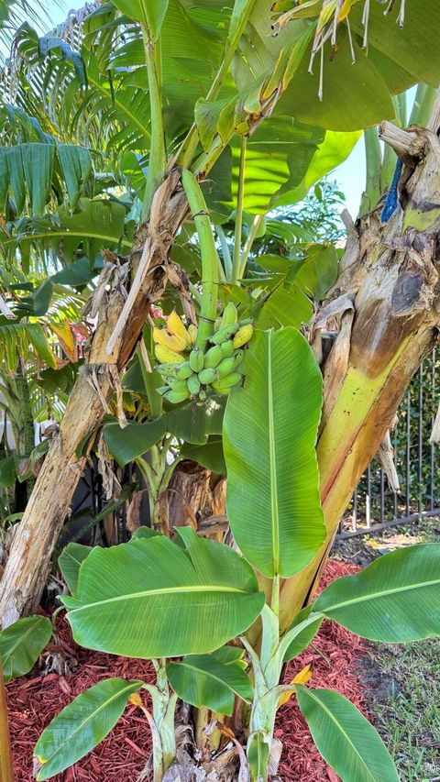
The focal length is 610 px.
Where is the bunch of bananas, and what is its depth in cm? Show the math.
Position in the image: (198, 363)
Opposite edges: (158, 389), (253, 326)
Size in pixels = √((253 - 158)² + (389 - 326)²) = 114 px
Real size ≈ 27.1 cm
Depth = focal length × real size / size in pixels = 610 × 27.1 / 114 = 145.0 cm
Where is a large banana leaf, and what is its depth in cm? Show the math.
Position in the image: (275, 454)
Opposite edges: (273, 575), (280, 329)
Size in pixels = √((280 - 273)² + (575 - 329)²) = 246 px
Real size ≈ 64.7 cm
Depth = focal length × real size / size in pixels = 610 × 64.7 / 246 = 160.4 cm
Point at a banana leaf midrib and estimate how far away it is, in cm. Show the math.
Position in the image: (273, 461)
Opposite edges: (269, 335), (277, 573)
Size in pixels = √((277 - 269)² + (573 - 335)²) = 238 px
Real size ≈ 62.5 cm
Depth = focal length × real size / size in pixels = 610 × 62.5 / 238 = 160.2 cm
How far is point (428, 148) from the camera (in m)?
1.522
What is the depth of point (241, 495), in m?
1.611
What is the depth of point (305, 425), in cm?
156.0
